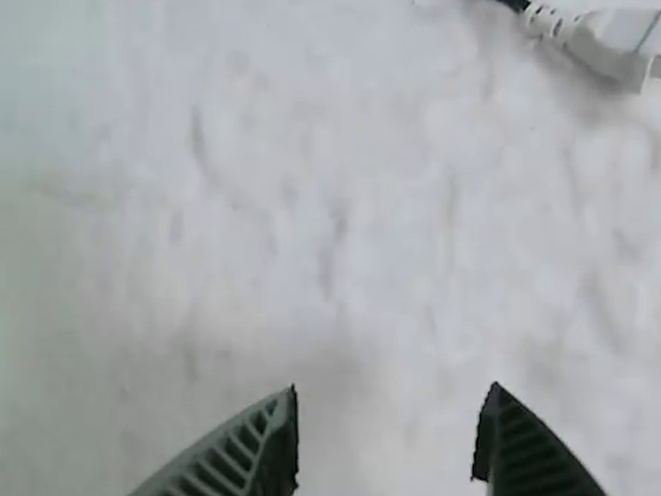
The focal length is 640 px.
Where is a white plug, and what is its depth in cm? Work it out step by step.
Pixel: (622, 44)
Edges: (628, 90), (630, 10)
Apparent span = sqrt((630 - 628)**2 + (90 - 10)**2) = 80 px
True span ~ 1.9 cm
Depth = focal length * true span / apparent span = 640 * 1.9 / 80 = 15.2 cm
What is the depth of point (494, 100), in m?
0.16
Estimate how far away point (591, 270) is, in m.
0.15
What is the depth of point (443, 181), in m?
0.16
